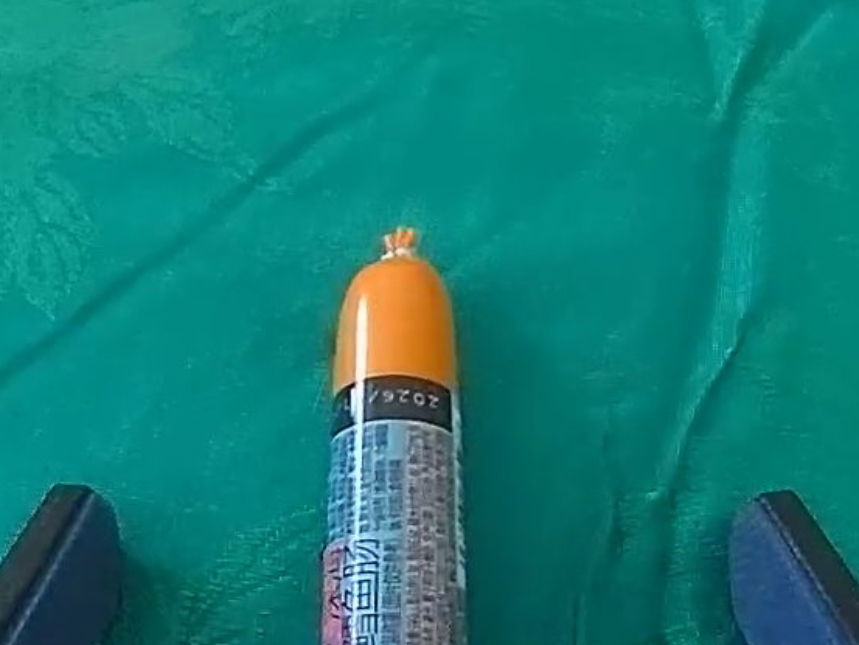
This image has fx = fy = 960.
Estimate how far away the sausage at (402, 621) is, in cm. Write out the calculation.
Physical size ≈ 1.6 cm
Opposite edges: (323, 621), (465, 621)
Apparent size = 465 - 323 = 142 px
Depth = focal length × physical size / apparent size = 960 × 1.6 / 142 = 10.8 cm
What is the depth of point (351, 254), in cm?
15.1
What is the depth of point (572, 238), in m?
0.15
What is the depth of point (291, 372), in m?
0.14
